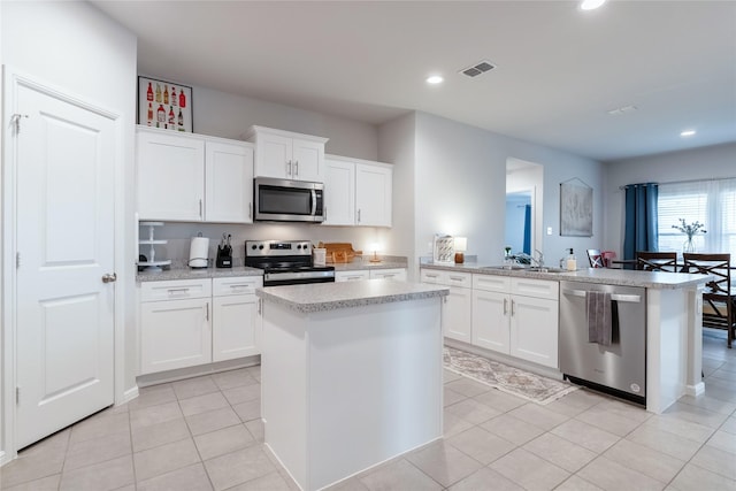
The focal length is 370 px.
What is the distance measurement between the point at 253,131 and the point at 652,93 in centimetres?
411

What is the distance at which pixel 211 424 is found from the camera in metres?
2.36

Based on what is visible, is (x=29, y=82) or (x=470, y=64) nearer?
(x=29, y=82)

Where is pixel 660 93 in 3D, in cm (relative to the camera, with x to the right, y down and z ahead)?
(303, -157, 387)

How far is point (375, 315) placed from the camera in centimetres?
189

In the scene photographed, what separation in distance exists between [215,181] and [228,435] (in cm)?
224

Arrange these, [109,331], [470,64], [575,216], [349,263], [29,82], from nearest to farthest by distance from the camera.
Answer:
1. [29,82]
2. [109,331]
3. [470,64]
4. [349,263]
5. [575,216]

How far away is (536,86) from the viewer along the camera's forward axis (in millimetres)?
3727

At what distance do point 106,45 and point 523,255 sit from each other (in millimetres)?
4074

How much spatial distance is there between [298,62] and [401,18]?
1.07 m

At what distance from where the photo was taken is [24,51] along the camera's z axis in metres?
2.05

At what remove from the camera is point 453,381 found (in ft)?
10.2

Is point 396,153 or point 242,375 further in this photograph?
point 396,153

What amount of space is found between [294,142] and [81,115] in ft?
6.18

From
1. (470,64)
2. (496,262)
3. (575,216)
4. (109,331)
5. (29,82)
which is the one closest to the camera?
(29,82)

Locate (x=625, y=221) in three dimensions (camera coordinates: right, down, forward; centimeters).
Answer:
(479, -45, 696)

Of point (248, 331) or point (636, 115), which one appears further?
point (636, 115)

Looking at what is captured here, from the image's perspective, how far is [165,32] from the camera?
2.79 m

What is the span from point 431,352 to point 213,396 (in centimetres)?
176

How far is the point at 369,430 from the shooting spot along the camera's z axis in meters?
1.88

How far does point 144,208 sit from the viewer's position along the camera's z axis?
3.14 metres

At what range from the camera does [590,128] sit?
16.6 ft

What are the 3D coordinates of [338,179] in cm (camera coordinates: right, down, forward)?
(-34, -76, 436)
